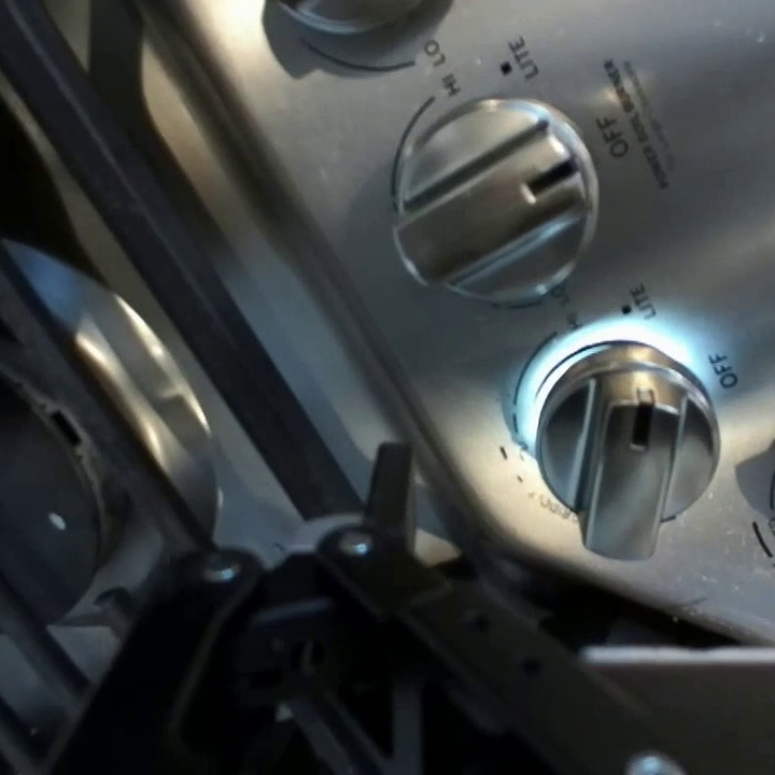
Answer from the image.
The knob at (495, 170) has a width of 4.2 centimetres.
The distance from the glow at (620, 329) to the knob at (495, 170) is 6.3 centimetres.
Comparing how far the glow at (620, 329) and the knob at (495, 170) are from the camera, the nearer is the knob.
